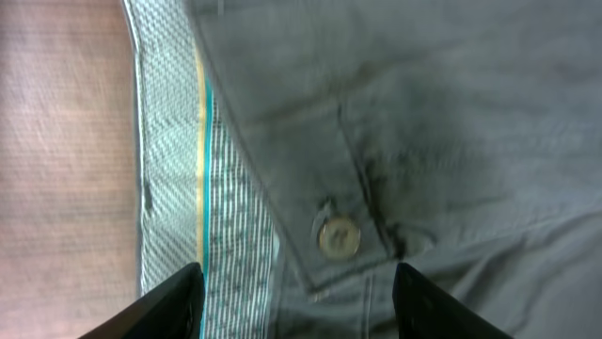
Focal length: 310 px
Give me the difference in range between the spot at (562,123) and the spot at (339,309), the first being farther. 27 millimeters
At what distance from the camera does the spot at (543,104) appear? 147 millimeters
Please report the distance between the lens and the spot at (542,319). 176 millimeters
